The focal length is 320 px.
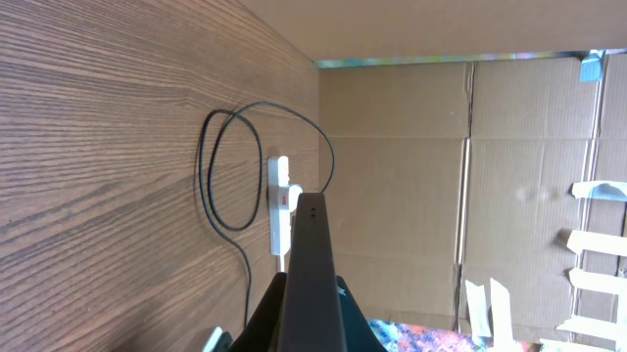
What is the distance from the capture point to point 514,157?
2.854 ft

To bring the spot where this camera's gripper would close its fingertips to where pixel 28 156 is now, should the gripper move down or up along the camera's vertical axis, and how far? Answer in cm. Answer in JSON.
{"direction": "up", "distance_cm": 4.8}

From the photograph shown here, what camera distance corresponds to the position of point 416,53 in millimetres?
807

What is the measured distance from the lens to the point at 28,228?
0.749ft

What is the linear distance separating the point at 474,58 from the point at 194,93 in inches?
30.02

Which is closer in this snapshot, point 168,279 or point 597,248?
point 168,279

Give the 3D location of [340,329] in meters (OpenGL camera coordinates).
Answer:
(0.005, -0.030, -0.062)

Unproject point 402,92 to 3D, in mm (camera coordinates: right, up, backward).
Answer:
(255, 245, -924)

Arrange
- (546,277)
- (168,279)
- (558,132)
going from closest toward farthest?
(168,279)
(558,132)
(546,277)

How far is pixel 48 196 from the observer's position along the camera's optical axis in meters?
0.240

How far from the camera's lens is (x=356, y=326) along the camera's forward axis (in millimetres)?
63

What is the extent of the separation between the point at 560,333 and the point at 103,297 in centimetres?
113.8

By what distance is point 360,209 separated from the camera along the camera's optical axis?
1004 mm

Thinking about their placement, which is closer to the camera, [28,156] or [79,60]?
[28,156]

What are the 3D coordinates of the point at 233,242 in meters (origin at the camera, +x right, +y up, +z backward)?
(-0.128, -0.106, -0.506)

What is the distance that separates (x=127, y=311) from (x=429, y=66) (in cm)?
89.5

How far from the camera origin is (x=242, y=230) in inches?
21.30

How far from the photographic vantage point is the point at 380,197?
982 mm

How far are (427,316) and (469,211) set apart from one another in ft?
1.179

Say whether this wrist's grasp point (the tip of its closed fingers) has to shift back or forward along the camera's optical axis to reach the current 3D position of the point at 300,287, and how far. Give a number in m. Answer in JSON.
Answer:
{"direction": "back", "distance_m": 0.017}

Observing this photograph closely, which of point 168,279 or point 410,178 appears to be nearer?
point 168,279

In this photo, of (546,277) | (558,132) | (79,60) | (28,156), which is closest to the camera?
(28,156)

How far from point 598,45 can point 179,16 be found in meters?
0.899

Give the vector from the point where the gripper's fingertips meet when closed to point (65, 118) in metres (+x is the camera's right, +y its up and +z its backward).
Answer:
(-0.197, 0.080, -0.155)

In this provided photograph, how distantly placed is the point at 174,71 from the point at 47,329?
0.275m

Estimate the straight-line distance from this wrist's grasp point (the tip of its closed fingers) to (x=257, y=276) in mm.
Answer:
542

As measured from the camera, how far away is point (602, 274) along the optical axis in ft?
2.795
